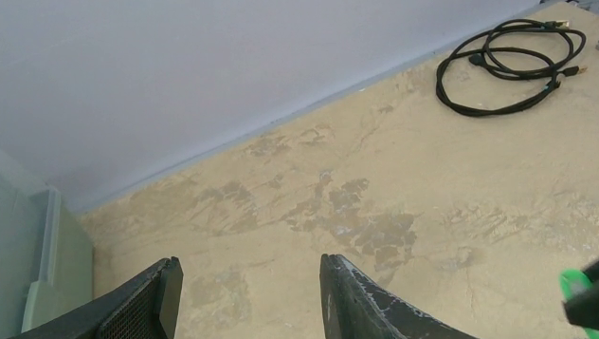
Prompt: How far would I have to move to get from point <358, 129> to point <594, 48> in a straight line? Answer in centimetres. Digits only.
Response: 38.9

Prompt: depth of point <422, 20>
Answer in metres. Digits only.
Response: 0.725

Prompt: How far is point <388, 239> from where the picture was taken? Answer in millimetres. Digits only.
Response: 504

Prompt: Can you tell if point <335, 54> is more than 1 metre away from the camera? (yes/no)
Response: No

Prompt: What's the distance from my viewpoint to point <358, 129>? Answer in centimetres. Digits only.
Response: 64.8

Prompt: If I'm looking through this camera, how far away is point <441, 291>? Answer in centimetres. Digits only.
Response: 44.8

